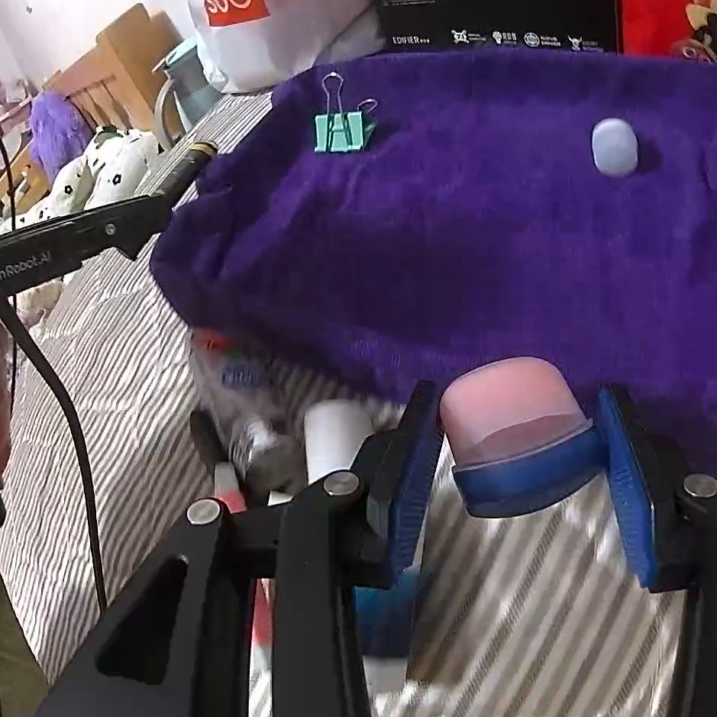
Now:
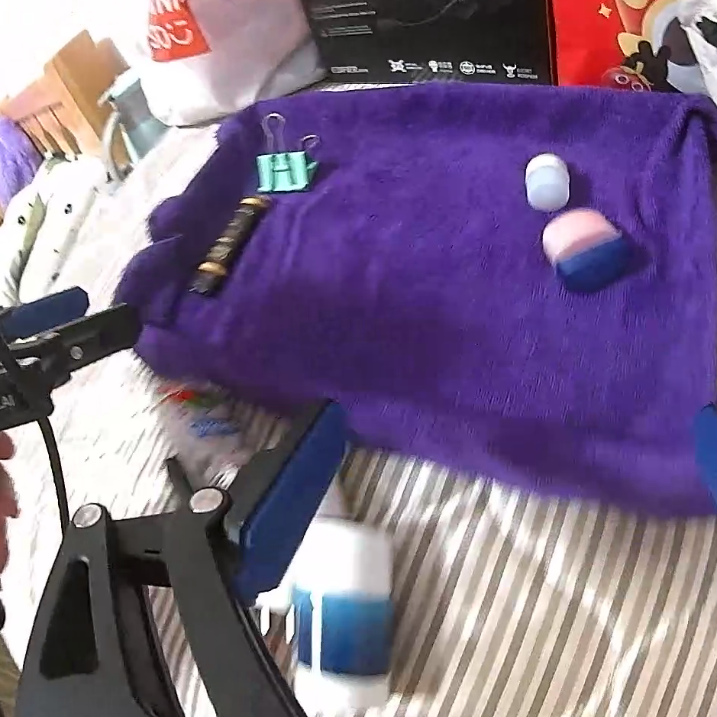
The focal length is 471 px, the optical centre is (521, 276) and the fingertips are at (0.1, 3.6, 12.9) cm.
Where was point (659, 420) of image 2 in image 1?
out of view
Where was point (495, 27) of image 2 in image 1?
[560, 0]
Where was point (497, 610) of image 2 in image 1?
[538, 590]
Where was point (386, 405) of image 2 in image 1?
[436, 358]
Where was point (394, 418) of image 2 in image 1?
[442, 371]
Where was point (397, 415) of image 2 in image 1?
[445, 365]
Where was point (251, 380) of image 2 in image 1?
[295, 334]
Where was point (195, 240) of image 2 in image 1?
[245, 193]
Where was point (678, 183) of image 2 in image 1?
out of view
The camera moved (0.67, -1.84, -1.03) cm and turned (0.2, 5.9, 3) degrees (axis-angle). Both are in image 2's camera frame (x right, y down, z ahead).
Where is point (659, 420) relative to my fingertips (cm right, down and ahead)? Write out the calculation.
In image 1: out of view, so can't triangulate
Depth by eye ≈ 16.0 cm
Right of the camera ≈ 5.0 cm
Down from the camera ≈ 5.2 cm
From the fingertips = (right, down, depth) − fingertips = (5.0, 5.2, 16.0) − (0.1, 3.6, 12.9) = (4.9, 1.6, 3.1) cm
Between the fingers? no
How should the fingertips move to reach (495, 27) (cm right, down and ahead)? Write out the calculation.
In image 1: (560, 0)
Lens distortion: too large to triangulate
Depth by eye ≈ 29.2 cm
Right of the camera ≈ -1.8 cm
Down from the camera ≈ -17.2 cm
From the fingertips = (right, down, depth) − fingertips = (-1.8, -17.2, 29.2) − (0.1, 3.6, 12.9) = (-1.9, -20.8, 16.3) cm
Between the fingers? no
